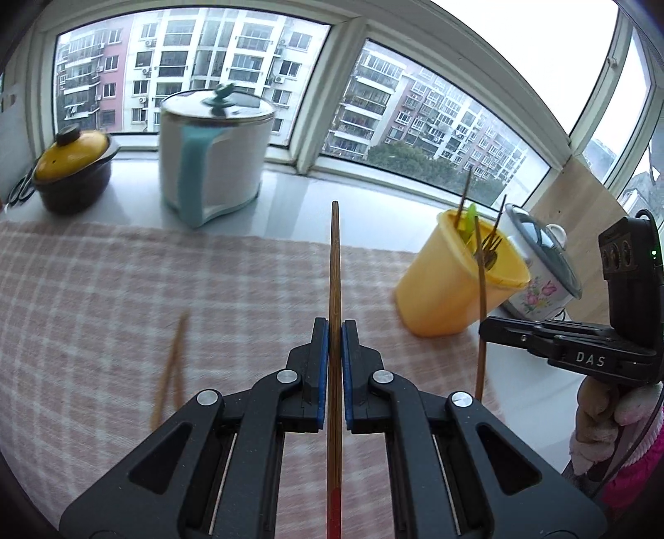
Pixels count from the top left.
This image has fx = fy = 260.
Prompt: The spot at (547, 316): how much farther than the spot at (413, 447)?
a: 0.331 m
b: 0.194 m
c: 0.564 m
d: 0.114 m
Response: a: 0.331 m

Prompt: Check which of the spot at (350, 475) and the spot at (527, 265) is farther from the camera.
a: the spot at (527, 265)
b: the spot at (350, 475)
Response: a: the spot at (527, 265)

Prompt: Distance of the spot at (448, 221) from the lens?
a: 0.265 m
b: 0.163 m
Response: a: 0.265 m

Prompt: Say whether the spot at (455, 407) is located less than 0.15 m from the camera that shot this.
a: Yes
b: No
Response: a: Yes

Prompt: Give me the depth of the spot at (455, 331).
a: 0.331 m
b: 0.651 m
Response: a: 0.331 m

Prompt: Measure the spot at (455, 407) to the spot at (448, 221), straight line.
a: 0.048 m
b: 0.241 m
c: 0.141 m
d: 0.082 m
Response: b: 0.241 m

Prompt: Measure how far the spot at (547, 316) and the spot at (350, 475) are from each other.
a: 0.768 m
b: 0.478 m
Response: b: 0.478 m

